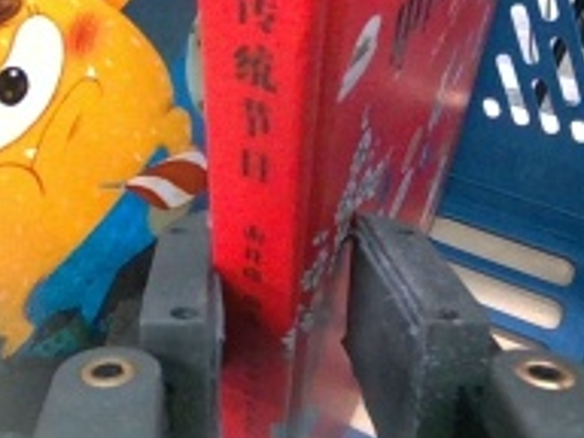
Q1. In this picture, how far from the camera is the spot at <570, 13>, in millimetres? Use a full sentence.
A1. The spot at <570, 13> sits 228mm from the camera.

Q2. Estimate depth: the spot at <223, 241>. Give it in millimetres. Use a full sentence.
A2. The estimated depth of the spot at <223, 241> from the camera is 84mm.

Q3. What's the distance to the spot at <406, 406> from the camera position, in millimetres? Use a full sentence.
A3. In this image, the depth of the spot at <406, 406> is roughly 80mm.

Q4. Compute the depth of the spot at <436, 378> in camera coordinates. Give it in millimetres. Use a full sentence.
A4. By my estimate, the spot at <436, 378> is 76mm from the camera.

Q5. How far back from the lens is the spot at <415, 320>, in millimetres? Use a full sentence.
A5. In this image, the depth of the spot at <415, 320> is roughly 77mm.

